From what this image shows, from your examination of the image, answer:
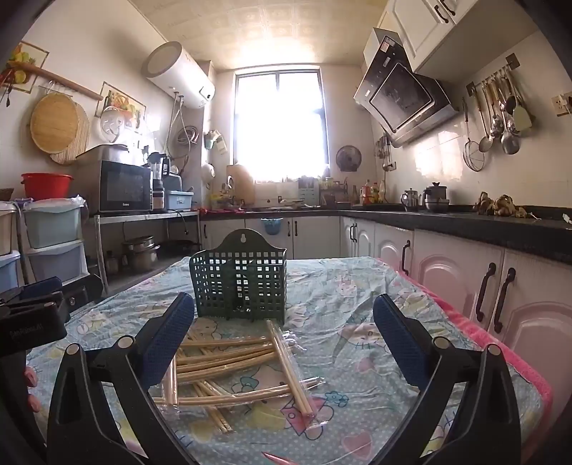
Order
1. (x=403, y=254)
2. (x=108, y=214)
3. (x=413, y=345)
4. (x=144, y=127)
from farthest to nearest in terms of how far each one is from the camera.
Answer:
(x=144, y=127)
(x=108, y=214)
(x=403, y=254)
(x=413, y=345)

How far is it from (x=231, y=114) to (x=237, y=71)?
2.391 ft

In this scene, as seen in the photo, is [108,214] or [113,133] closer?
[108,214]

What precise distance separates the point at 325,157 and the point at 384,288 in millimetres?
2186

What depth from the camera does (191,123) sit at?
6.569 ft

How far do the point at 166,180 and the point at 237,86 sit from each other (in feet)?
5.610

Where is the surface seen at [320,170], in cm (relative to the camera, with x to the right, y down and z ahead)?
(41.1, -72.2, 237.1)

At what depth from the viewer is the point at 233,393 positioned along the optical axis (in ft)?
0.633

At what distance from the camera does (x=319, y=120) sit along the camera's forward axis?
2.359 metres

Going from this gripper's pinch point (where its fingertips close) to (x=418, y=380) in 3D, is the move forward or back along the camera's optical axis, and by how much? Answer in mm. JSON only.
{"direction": "back", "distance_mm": 72}

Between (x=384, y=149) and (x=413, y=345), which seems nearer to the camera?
(x=413, y=345)

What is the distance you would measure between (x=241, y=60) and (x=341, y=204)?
2165 millimetres

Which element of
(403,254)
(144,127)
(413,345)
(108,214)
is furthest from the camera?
(144,127)

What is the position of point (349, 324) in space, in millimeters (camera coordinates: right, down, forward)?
(110, 150, 336)

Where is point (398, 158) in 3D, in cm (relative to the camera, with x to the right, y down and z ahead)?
(102.9, -69.0, 170.3)

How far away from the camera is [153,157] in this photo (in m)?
1.268

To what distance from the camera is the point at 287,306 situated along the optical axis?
434mm

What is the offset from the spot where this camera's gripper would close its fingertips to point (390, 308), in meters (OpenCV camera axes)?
(0.048, -0.003, -0.040)

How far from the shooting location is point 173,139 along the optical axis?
1905 mm

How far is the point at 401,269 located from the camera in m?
0.724

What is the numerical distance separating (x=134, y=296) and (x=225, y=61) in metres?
2.827

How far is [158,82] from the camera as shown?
4.330ft

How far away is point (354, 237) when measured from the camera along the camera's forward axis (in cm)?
142.6

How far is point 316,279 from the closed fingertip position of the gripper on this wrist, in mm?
470

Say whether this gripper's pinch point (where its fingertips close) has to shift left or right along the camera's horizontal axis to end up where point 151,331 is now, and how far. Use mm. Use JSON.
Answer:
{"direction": "left", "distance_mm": 54}

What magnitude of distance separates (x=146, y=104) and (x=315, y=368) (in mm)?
2167

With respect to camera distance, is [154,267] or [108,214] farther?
[154,267]
